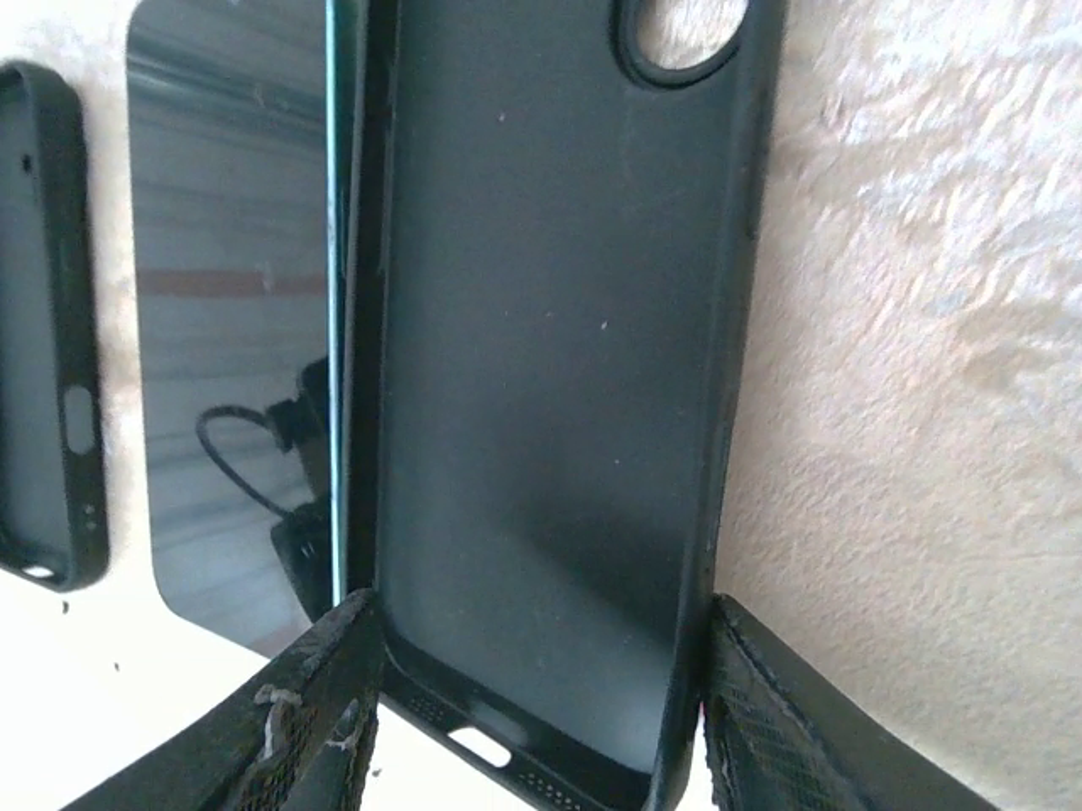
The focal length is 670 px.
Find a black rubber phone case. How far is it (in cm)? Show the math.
Location: (54, 544)
Opposite edges: (54, 73), (54, 587)
Size in pixels = 587 − 73 = 514 px
Real size ≈ 14.9 cm
Distance from the camera = focal length × real size ÷ size in pixels = 670 × 14.9 ÷ 514 = 19.4 cm
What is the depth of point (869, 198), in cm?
8.6
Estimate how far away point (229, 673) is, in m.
0.167
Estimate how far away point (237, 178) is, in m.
0.152
